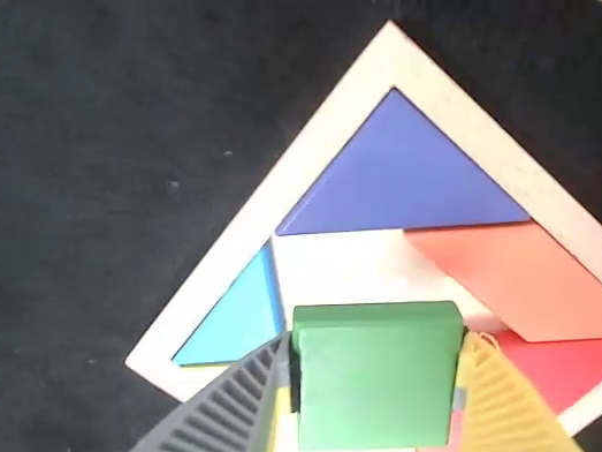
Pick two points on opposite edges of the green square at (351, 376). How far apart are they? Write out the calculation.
True size ≈ 3.7 cm
Endpoints: (291, 379), (455, 373)
Apparent size = √((455 − 291)² + (379 − 373)²) = 164 px
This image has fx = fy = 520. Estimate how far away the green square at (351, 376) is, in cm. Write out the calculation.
Depth = focal length × true size ÷ apparent size = 520 × 3.7 ÷ 164 = 11.7 cm
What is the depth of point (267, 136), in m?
0.13
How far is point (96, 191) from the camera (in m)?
0.14
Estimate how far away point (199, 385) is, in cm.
16.1
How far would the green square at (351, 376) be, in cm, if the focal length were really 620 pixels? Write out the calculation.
Depth = focal length × true size ÷ apparent size = 620 × 3.7 ÷ 164 = 14.0 cm
